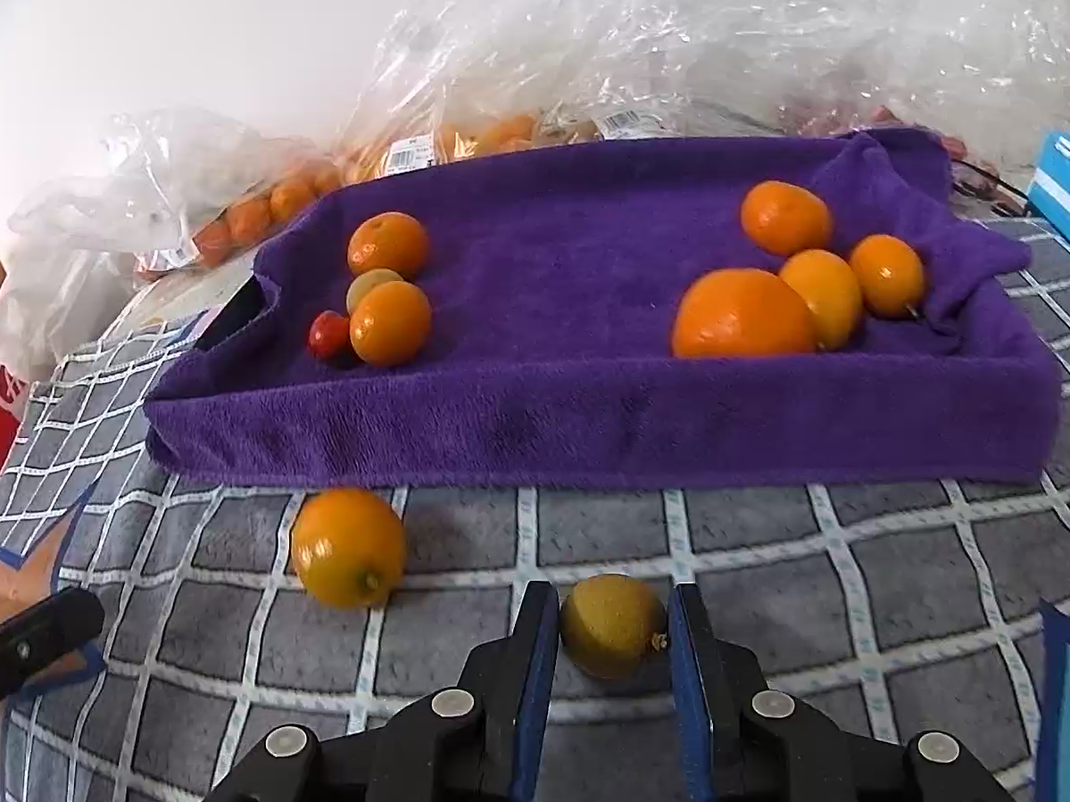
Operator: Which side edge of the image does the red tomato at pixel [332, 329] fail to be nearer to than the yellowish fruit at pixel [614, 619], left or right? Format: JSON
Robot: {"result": "right"}
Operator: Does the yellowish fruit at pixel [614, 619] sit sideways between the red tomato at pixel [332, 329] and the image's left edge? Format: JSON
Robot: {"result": "no"}
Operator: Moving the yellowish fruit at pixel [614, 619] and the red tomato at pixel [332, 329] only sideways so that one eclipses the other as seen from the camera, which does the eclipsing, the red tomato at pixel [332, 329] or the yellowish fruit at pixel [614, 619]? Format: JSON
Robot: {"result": "the yellowish fruit"}
